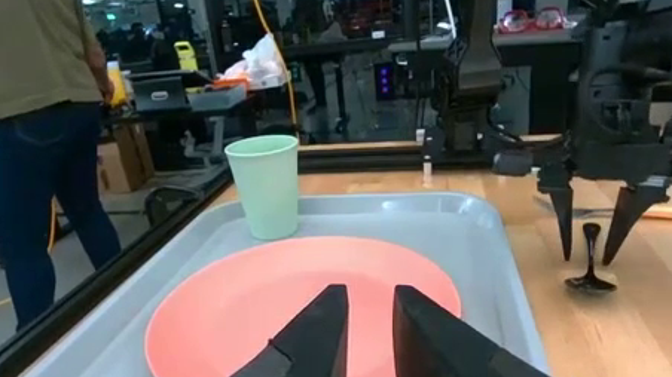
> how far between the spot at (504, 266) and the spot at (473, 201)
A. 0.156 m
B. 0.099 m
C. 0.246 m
A
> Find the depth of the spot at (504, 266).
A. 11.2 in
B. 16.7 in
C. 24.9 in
B
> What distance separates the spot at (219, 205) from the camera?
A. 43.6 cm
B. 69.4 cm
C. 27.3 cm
B
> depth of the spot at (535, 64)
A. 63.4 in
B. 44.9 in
B
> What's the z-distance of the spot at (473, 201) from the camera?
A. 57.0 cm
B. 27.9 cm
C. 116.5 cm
A
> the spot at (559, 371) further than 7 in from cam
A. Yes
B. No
A
